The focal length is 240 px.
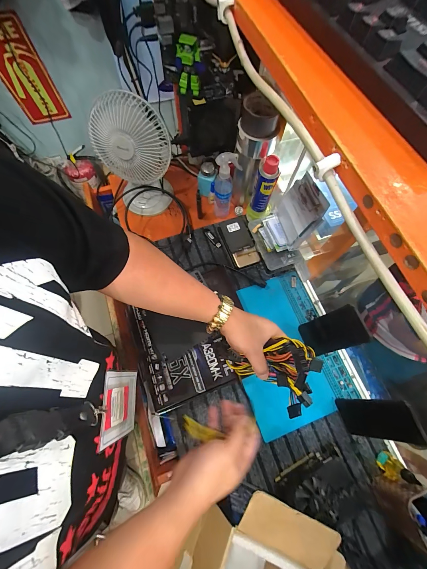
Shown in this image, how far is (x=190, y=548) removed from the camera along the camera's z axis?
15.44 inches

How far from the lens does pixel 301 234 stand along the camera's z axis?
54.7 cm

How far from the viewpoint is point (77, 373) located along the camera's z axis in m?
0.298

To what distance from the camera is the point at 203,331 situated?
0.499 m

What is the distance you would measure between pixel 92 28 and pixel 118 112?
65.9 centimetres

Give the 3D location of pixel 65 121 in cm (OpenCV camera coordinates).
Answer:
(-70.6, -78.0, 112.9)

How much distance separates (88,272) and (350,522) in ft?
2.251

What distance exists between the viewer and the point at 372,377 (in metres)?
0.860

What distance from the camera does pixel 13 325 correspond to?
8.09 inches

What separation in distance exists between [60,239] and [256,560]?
2.185 feet

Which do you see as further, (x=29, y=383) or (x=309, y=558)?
(x=309, y=558)

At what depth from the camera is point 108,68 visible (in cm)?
98.3

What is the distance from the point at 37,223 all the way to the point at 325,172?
26.8cm

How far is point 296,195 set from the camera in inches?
21.00

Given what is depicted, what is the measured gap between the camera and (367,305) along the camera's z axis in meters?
0.842

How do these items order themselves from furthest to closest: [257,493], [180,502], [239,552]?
[239,552]
[257,493]
[180,502]

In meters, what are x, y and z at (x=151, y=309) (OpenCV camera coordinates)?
(-0.104, 0.040, 0.413)

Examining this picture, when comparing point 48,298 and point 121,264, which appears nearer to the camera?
point 48,298

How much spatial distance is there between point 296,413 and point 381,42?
435mm

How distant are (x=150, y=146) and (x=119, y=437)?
58.7cm

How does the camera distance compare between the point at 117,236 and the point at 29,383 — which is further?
the point at 117,236

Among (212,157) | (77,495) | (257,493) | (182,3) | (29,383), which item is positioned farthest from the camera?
(212,157)

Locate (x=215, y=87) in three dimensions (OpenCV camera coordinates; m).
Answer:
(0.006, -0.492, 0.579)
